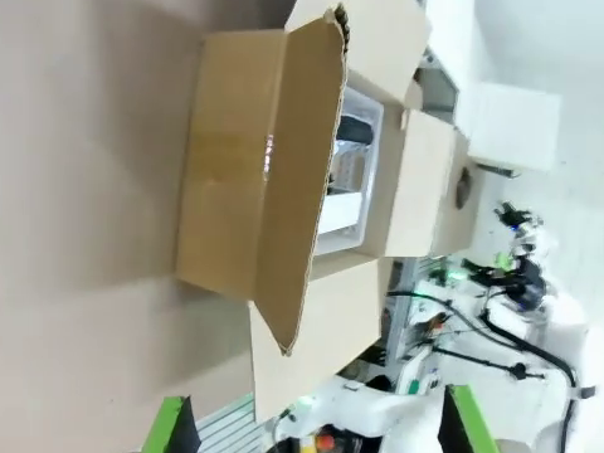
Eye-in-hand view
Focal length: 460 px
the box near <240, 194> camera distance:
41 cm
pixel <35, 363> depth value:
33 cm
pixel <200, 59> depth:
43 cm
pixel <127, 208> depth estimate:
39 cm
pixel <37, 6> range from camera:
27 cm
